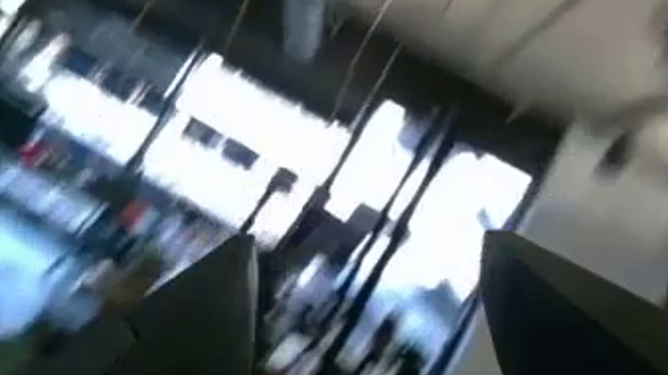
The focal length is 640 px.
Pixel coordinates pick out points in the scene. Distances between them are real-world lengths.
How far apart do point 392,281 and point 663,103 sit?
152.2 centimetres

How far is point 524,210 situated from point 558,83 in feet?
2.155

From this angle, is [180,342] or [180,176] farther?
[180,176]

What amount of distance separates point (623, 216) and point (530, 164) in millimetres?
507

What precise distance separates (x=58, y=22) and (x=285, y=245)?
5.442 feet

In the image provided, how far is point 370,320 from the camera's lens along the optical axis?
3.209m

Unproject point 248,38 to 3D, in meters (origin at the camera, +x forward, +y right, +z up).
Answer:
(3.326, -0.456, 0.788)

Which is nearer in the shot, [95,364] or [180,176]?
[95,364]

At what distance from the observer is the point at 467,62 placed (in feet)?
11.034

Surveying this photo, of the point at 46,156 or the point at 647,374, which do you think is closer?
the point at 647,374

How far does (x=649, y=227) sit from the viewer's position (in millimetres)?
3177

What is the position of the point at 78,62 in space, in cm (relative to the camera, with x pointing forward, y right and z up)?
(324.1, -133.3, 65.3)

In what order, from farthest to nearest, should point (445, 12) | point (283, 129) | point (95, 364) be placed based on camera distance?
point (283, 129), point (445, 12), point (95, 364)

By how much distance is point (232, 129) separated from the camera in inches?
129.57

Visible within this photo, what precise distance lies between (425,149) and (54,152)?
1.911 meters

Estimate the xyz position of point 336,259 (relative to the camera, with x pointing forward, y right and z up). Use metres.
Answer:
(3.244, 0.011, -0.358)

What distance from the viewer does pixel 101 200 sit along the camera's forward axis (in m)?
3.221

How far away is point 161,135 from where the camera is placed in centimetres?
326.2

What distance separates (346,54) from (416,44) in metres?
0.374

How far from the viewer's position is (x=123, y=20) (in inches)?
129.19

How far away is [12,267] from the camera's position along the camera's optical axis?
3.131 meters

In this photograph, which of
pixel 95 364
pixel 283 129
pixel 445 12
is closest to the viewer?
pixel 95 364

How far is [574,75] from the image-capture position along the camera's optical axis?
10.178 feet
